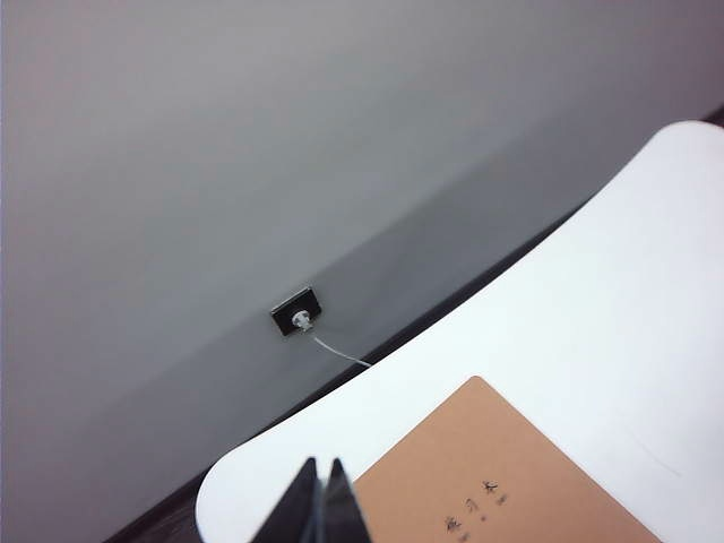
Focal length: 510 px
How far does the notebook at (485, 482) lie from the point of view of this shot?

I'd say 434 millimeters.

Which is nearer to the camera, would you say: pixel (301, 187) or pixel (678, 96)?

Pixel (301, 187), by the look of it.

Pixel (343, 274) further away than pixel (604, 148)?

No.

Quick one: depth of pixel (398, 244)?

That's 1013 millimeters.

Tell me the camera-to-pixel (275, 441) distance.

Somewhere near 493 millimeters.

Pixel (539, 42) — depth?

Estimated at 889 millimeters.

